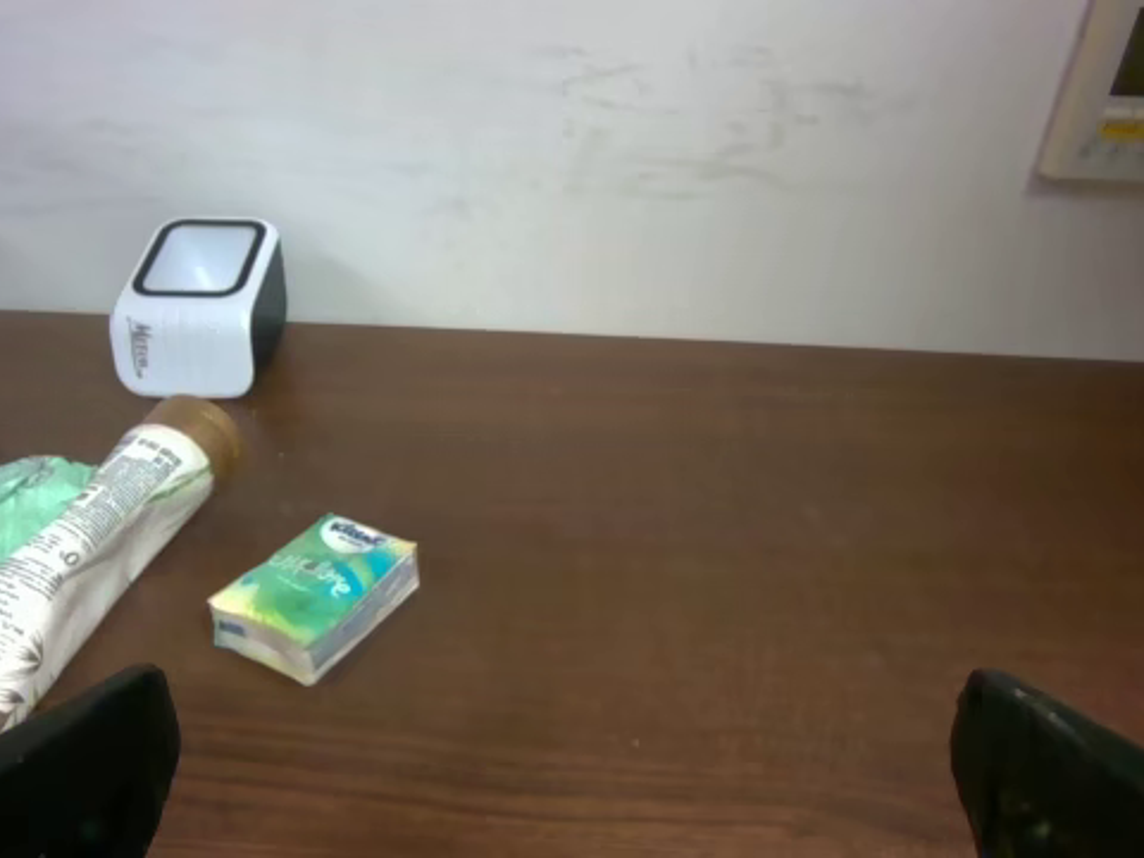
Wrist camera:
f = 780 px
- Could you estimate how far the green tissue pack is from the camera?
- about 31.3 cm
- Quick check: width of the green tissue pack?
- about 7.3 cm
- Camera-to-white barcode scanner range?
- about 48.9 cm
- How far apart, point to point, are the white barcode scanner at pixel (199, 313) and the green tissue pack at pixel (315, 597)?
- about 25.9 cm
